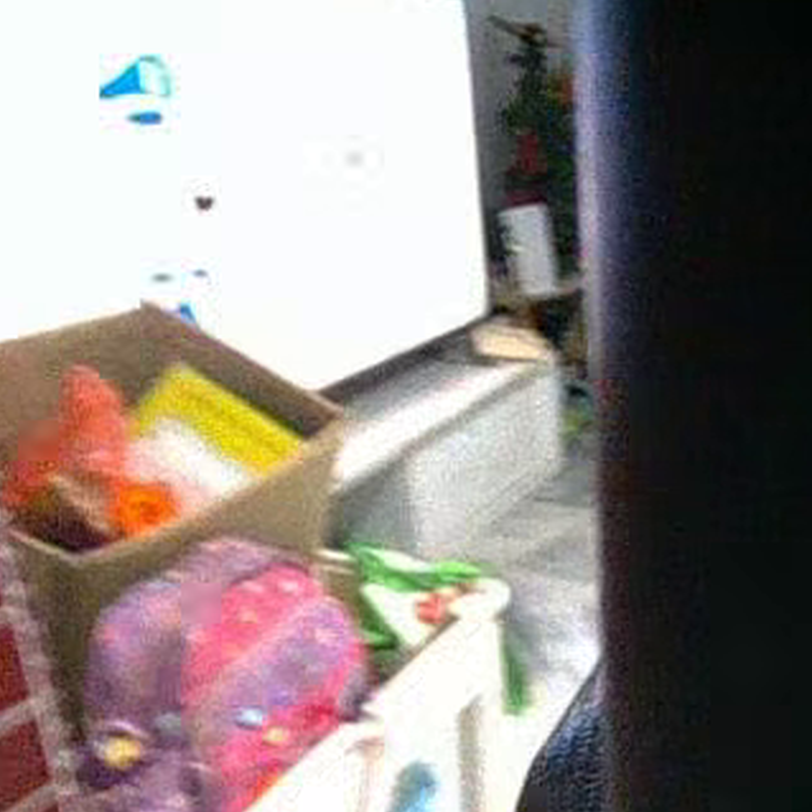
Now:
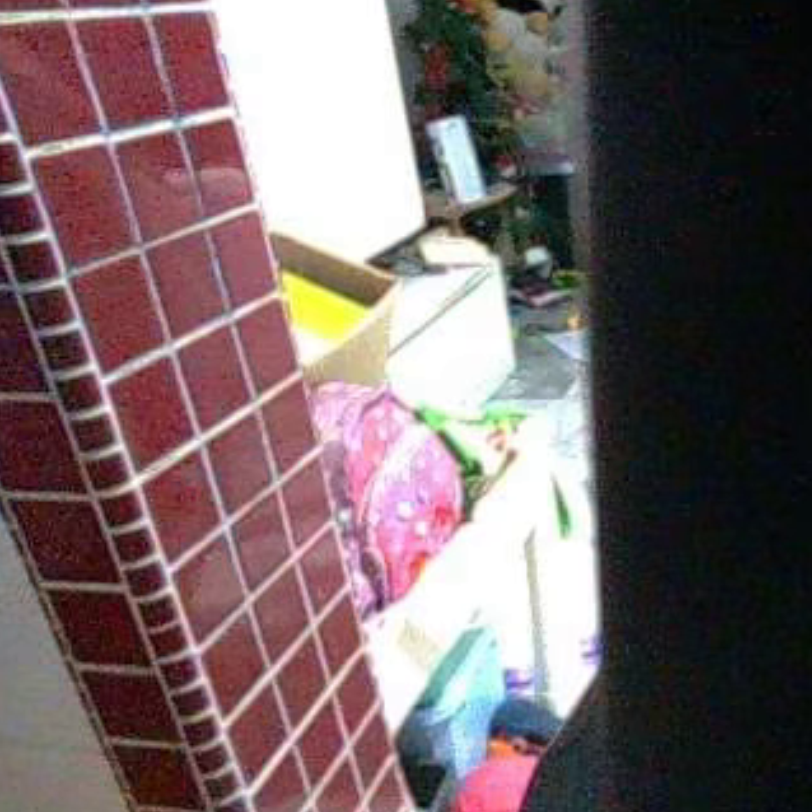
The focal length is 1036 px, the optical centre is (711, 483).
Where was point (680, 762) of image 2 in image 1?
on the gripper
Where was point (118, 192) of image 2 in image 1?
out of view
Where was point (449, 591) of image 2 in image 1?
[308, 806]
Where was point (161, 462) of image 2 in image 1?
out of view
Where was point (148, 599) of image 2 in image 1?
out of view
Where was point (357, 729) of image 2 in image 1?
out of view
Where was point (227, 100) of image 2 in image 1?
out of view
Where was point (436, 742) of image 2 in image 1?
out of view
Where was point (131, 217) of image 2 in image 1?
out of view
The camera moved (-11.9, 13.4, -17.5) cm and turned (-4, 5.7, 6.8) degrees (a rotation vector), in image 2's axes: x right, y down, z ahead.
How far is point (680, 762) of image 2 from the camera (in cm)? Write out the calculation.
Same point in image 1: it moves with the camera, so can't triangulate
Estimated depth ≈ 6.5 cm
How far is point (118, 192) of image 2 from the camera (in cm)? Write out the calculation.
Same point in image 1: out of view, so can't triangulate
Estimated depth ≈ 47.0 cm
